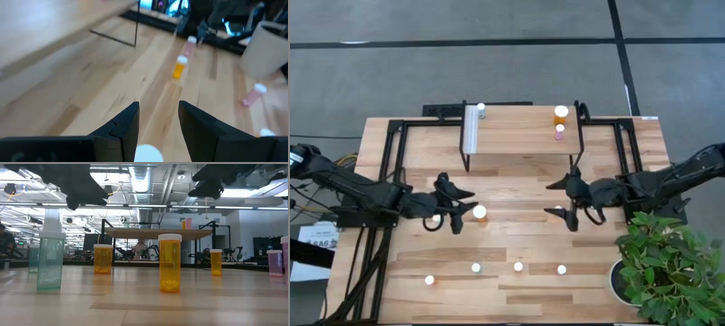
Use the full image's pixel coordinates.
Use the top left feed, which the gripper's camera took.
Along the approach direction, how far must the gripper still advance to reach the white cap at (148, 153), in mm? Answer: 52
